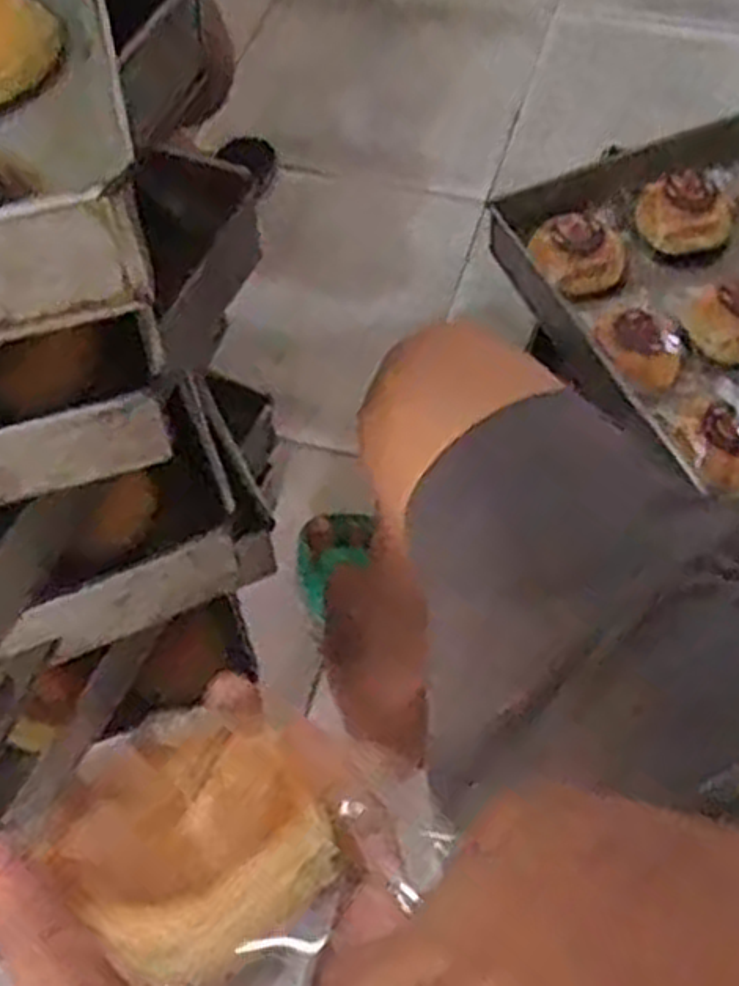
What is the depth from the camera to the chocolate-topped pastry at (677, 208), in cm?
114.9
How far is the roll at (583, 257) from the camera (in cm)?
112.5
